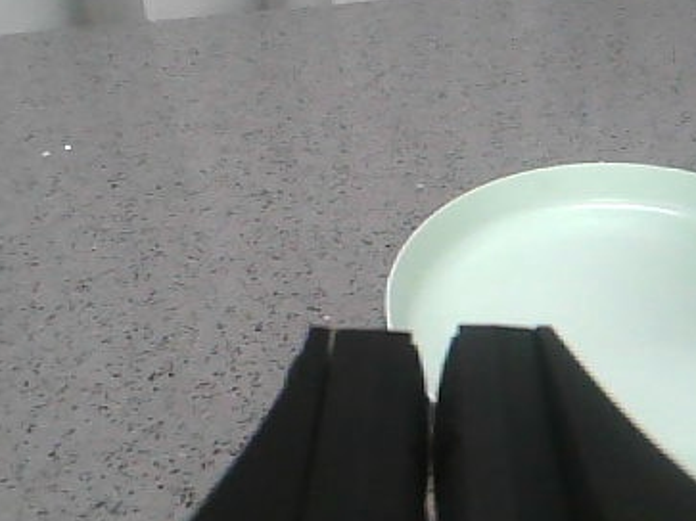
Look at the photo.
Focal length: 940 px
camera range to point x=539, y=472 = 3.6 in
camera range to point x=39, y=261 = 17.6 in
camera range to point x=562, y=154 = 18.7 in
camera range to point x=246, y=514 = 3.2 in
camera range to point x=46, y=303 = 16.6 in
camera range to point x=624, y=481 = 3.1 in
